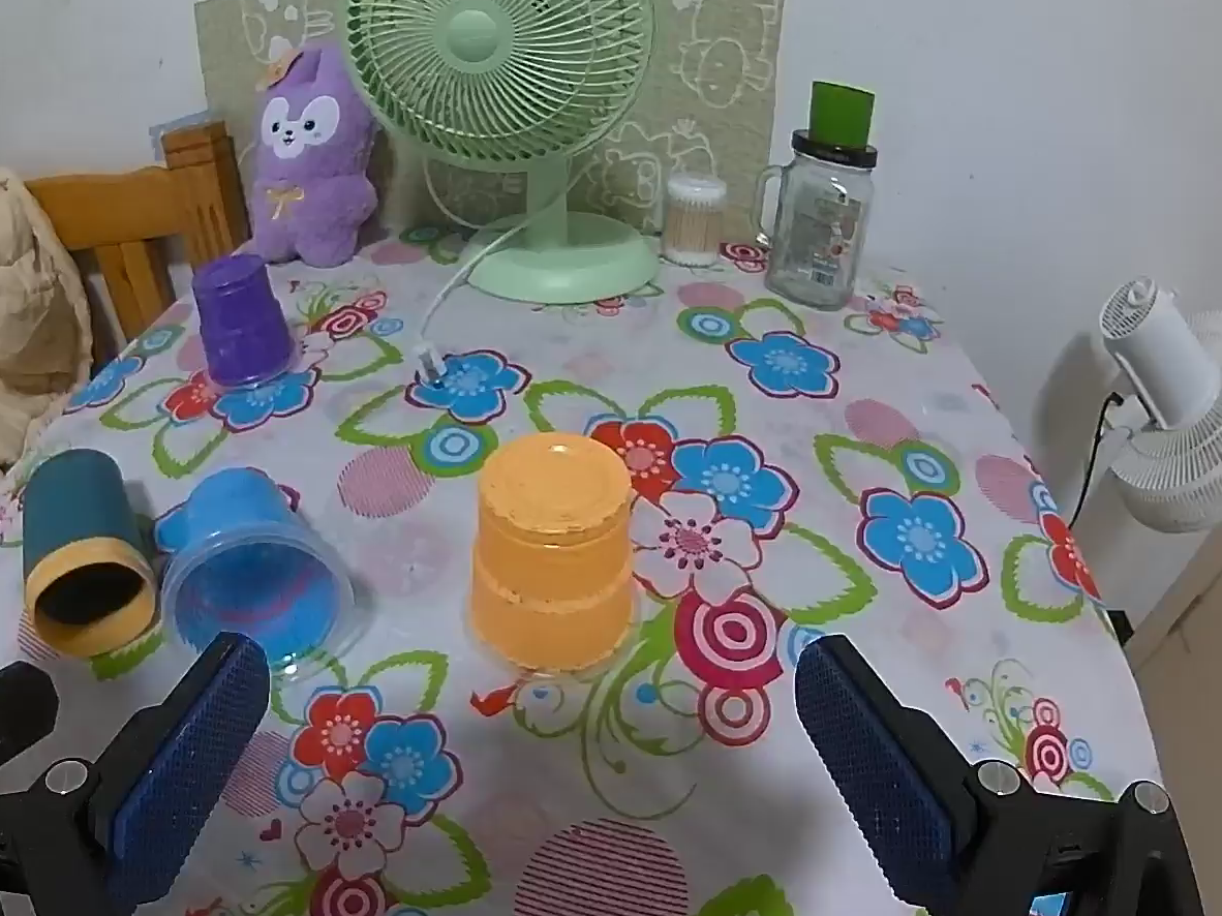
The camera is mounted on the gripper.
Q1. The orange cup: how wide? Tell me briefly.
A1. Best guess: 6cm.

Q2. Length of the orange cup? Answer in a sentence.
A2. It comes to about 9cm.

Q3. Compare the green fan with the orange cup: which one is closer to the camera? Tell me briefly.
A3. The orange cup, it seems.

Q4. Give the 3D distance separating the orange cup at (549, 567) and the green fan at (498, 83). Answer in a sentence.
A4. That's roughly 31cm.

